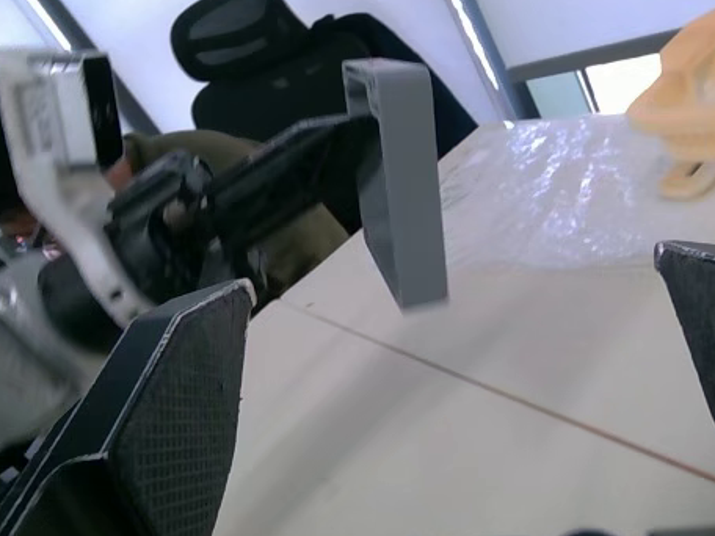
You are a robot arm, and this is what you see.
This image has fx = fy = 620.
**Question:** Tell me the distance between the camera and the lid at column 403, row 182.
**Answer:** 7.6 inches.

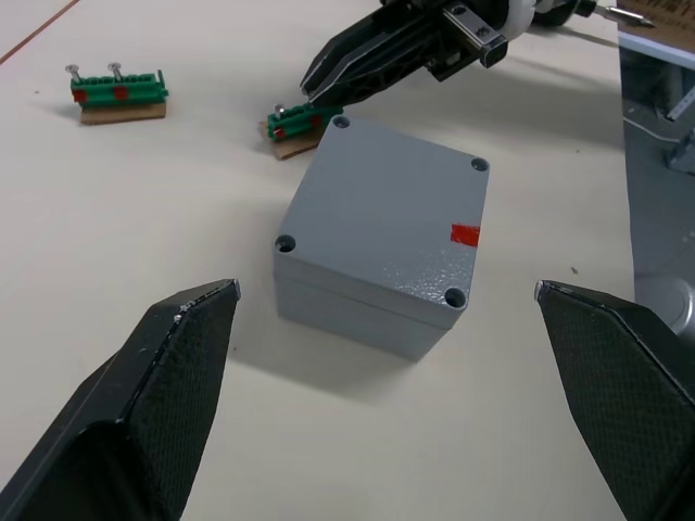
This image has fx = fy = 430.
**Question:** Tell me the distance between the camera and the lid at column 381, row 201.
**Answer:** 6.6 inches.

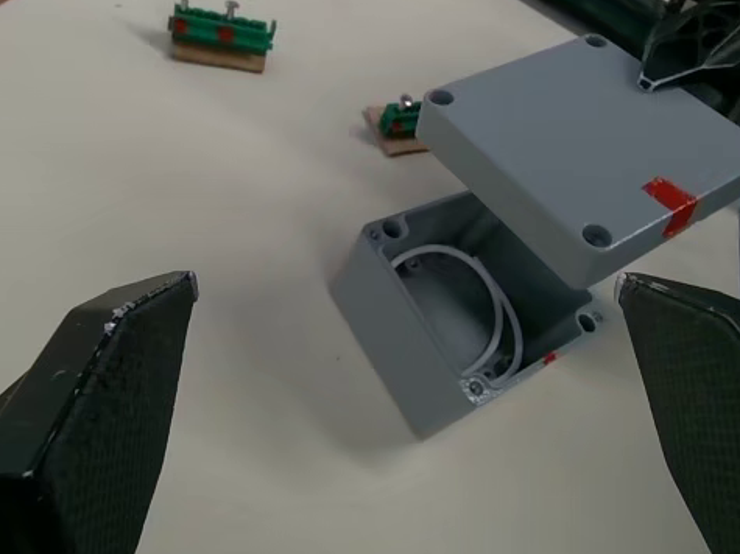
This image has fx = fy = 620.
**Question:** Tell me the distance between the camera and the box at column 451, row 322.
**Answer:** 10.1 inches.

